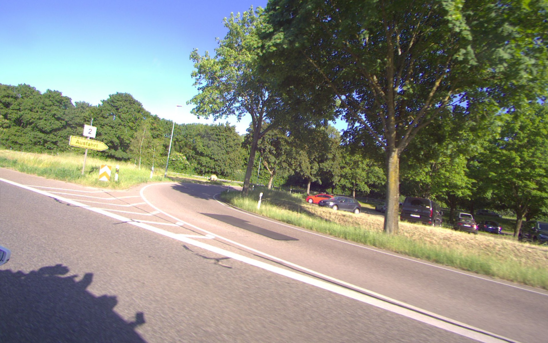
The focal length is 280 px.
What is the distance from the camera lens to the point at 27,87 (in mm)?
67572

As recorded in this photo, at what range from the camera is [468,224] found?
26192mm

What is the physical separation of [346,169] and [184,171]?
138 feet

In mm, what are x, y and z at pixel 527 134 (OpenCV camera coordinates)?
(23952, -4045, 26761)

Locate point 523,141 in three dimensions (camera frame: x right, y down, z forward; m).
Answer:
(23.58, -3.41, 26.74)

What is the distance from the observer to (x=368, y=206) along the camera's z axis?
52703 millimetres

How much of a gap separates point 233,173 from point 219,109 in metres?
57.6

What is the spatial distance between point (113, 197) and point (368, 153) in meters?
13.4

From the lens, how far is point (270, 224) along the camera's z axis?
11.7m

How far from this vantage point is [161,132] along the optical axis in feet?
223

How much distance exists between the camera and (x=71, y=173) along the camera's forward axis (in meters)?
14.7

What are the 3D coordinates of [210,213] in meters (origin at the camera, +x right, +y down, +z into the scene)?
(-2.76, 1.41, 12.03)

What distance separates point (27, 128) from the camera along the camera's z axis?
207 ft

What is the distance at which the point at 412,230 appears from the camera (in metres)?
12.4

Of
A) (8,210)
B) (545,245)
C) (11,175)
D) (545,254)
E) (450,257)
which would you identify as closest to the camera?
(8,210)

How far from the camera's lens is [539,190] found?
27111 millimetres

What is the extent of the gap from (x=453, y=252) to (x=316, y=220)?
6.78 meters

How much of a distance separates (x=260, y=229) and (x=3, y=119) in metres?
79.6

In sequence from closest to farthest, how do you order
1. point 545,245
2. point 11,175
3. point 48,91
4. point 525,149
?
point 545,245, point 11,175, point 525,149, point 48,91

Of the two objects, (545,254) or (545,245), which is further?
(545,245)

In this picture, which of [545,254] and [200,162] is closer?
[545,254]

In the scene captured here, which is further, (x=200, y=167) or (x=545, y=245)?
(x=200, y=167)

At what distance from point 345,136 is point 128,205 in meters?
10.7
